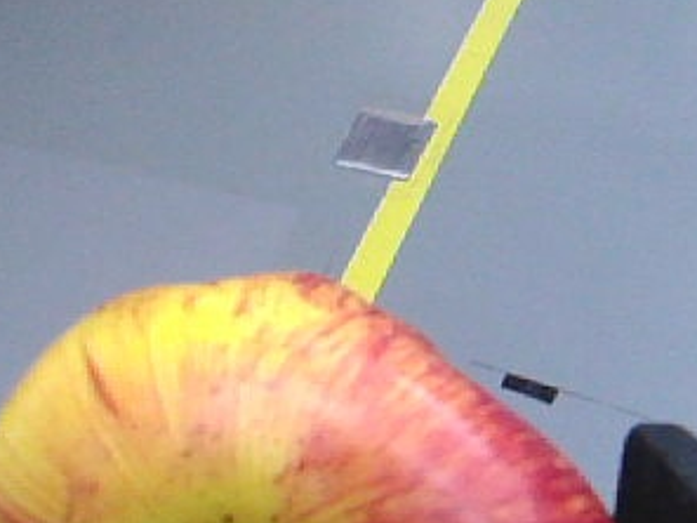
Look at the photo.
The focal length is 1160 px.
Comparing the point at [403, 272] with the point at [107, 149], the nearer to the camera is the point at [403, 272].
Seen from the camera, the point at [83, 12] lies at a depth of 7 feet.
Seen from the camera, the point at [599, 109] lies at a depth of 5 feet.
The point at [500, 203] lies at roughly 5 feet from the camera.
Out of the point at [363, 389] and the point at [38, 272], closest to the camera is the point at [363, 389].
